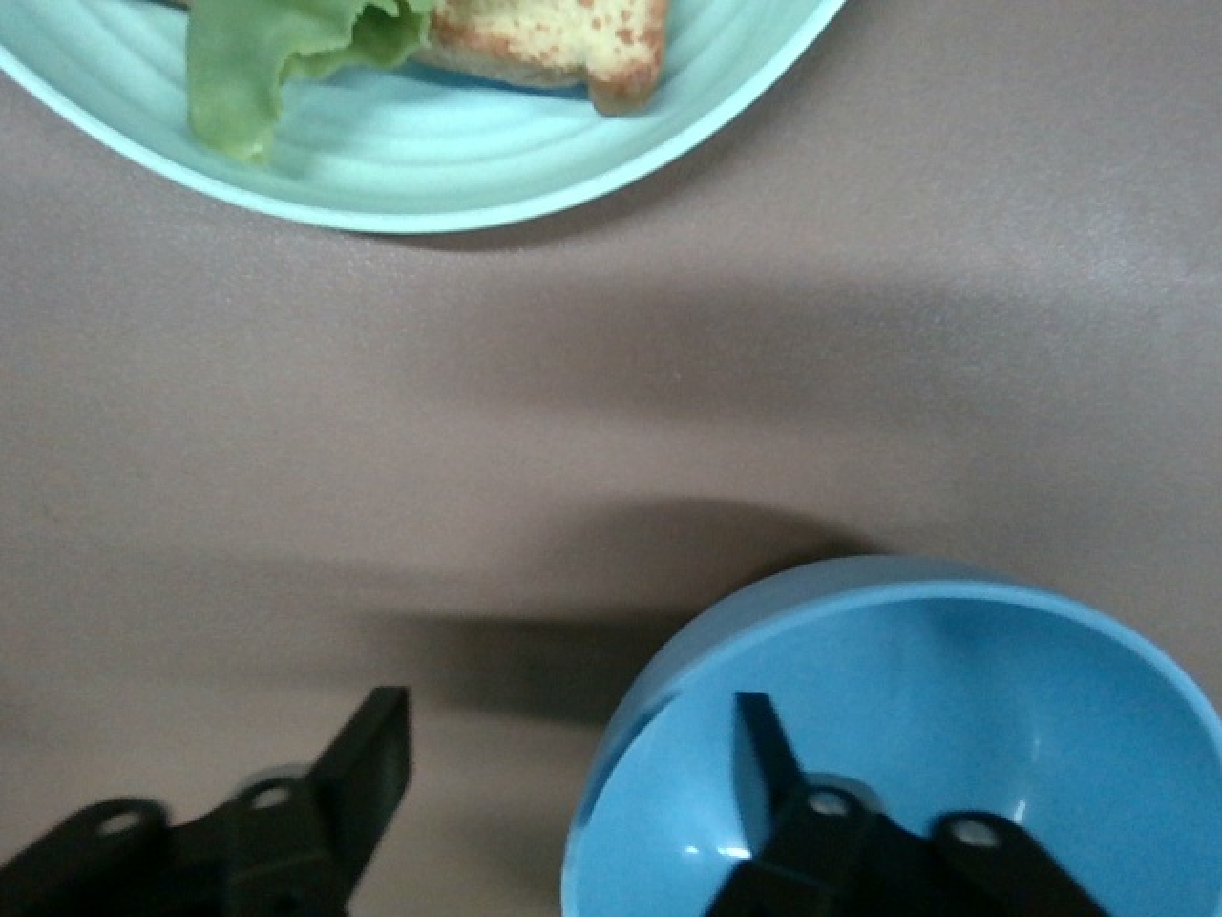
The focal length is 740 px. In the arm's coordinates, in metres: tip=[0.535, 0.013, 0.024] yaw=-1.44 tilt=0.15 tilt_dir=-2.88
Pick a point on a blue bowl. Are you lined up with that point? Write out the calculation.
Blue bowl: at (951, 686)
Going straight down, the gripper lands at: (570, 746)
Gap right in the picture ≈ 0.097 m
Gap up in the picture ≈ -0.003 m
Picture right, in the arm's axes = (cos(yaw), sin(yaw)) = (cos(-1.44), sin(-1.44)) = (0.130, -0.991)
Picture up, in the arm's axes = (-sin(yaw), cos(yaw)) = (0.991, 0.130)
Move = gap right × picture right + gap up × picture up = 0.097 × (0.130, -0.991) + (-0.003) × (0.991, 0.130) = (0.010, -0.097) m
Target = tip + move = (0.535, 0.013) + (0.010, -0.097) = (0.545, -0.084) m
Length of the move = √(0.010² + (-0.097)²) = 0.098 m
Lined up (within 0.02 m)? 0.098 ≥ 0.02, so no
